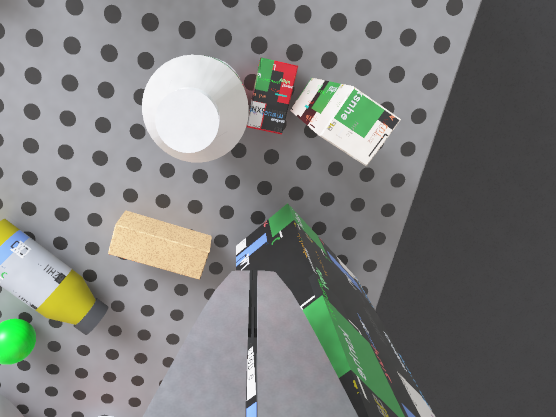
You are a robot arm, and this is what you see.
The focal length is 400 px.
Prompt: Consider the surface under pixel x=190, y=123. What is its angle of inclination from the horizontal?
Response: ~0 deg

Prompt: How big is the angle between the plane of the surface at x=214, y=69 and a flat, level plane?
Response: ~58 deg

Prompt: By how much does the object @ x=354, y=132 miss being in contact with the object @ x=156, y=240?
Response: ~5.1 inches

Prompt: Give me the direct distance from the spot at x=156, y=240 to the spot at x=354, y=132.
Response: ~7.4 inches

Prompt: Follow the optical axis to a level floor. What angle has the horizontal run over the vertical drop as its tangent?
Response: ~21 deg

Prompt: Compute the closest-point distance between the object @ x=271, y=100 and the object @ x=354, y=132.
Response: ~0.2 inches

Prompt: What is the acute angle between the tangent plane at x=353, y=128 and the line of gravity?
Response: ~90 deg

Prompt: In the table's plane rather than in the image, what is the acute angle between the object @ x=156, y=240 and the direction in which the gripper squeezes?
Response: ~18 deg

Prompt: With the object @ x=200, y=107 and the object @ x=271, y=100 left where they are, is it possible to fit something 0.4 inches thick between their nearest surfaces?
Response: No

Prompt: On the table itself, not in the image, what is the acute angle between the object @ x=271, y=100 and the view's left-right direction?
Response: ~77 deg

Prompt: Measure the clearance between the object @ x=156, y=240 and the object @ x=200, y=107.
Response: ~3.4 inches

